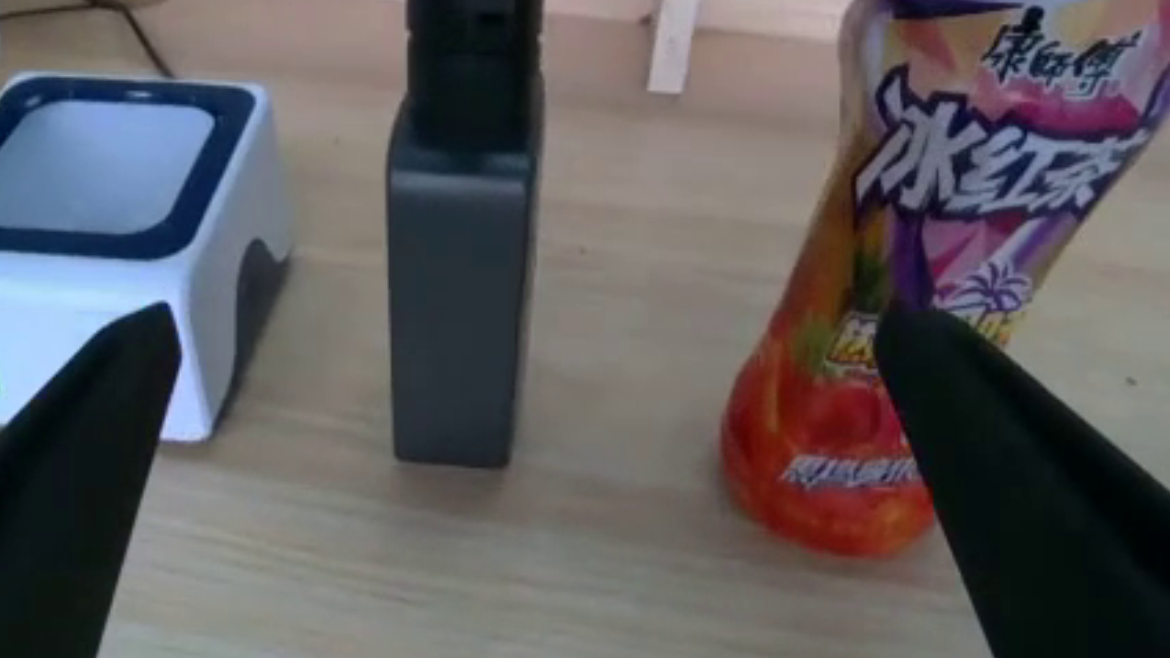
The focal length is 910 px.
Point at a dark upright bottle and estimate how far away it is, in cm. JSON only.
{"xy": [469, 229], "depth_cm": 20.8}
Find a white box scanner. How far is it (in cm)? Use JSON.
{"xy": [86, 257], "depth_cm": 24.8}
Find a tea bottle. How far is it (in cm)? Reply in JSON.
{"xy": [967, 199], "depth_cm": 17.6}
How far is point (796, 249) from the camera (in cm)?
36.2
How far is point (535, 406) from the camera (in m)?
0.289
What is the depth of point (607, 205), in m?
0.386
